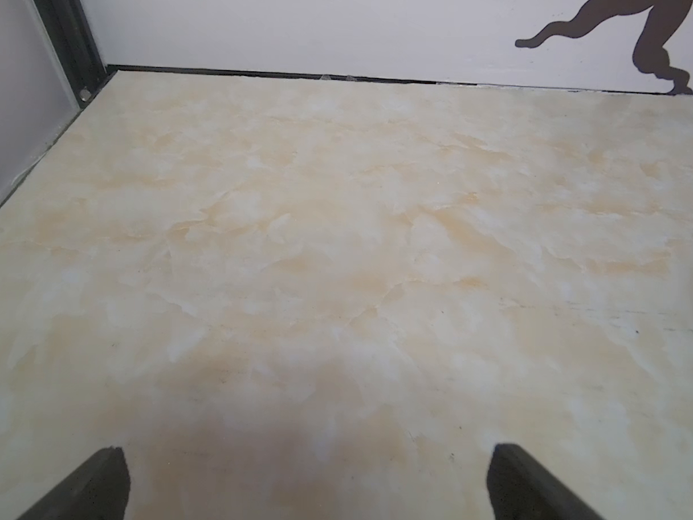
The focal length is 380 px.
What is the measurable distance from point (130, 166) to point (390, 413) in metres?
0.248

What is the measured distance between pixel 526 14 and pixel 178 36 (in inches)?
14.04

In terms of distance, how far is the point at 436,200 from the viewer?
0.281 meters

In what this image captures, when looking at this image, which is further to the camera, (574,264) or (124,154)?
(124,154)

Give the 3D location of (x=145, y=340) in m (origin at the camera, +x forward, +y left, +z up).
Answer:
(0.190, 0.106, -0.039)

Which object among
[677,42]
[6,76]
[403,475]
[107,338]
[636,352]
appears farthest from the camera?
[677,42]

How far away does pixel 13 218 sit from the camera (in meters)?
0.233

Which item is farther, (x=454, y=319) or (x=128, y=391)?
(x=454, y=319)

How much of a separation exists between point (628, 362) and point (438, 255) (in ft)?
0.346

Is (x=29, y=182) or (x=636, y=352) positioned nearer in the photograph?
(x=636, y=352)

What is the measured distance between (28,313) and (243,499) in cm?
15.2

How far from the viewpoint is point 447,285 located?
0.765 ft

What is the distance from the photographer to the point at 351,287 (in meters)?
0.226

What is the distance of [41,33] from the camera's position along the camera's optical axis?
0.337m

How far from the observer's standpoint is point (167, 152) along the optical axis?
290mm

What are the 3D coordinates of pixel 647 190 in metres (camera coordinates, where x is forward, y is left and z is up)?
(0.306, -0.218, 0.048)

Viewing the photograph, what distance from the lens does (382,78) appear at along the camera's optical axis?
427 millimetres

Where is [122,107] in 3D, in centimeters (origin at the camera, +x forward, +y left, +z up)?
(32.5, 20.6, 13.1)

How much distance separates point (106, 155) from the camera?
28.2 cm

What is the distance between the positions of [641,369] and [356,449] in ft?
0.493

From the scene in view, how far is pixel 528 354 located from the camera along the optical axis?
210 mm

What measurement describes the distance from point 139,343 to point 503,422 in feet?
0.595

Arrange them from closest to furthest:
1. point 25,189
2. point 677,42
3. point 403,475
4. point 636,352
point 403,475, point 636,352, point 25,189, point 677,42
